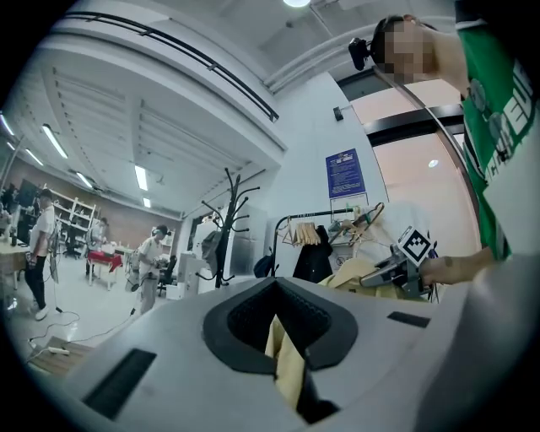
- the depth at the surface at (340, 296)?
A. 4.0 inches B. 2.7 inches
- B
- At what distance from the camera does the surface at (245, 156) appear?
A. 74.3 inches B. 44.8 inches
- A
- I'd like to know which is nearer the camera: the surface at (346, 272) or the surface at (301, 185).
A. the surface at (346, 272) B. the surface at (301, 185)
- A
- Estimate the extra distance from the camera to the surface at (318, 172) compared with the surface at (334, 258).
A. 7.9 inches B. 11.2 inches
- B
- the camera and the surface at (364, 284) more than 24 inches apart?
A. Yes B. No
- B
- Calculate the distance from the surface at (364, 284) to the surface at (334, 258).
A. 14.6 inches B. 28.5 inches
- B
